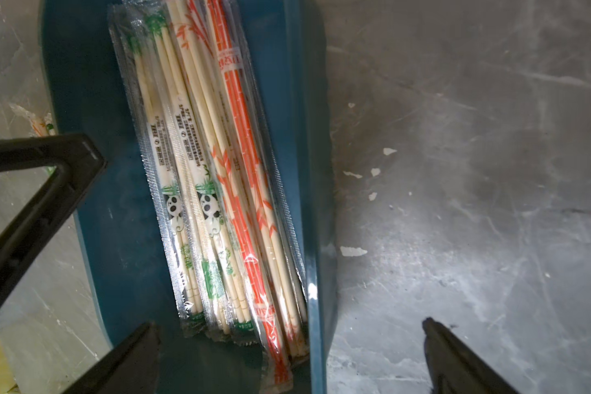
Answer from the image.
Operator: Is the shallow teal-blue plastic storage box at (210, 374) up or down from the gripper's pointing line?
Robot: down
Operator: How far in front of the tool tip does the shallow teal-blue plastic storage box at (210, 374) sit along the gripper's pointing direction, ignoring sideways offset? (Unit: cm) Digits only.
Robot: 4.7
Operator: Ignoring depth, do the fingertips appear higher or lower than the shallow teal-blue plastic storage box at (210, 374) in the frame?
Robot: higher
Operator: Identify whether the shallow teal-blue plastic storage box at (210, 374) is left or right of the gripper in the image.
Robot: left
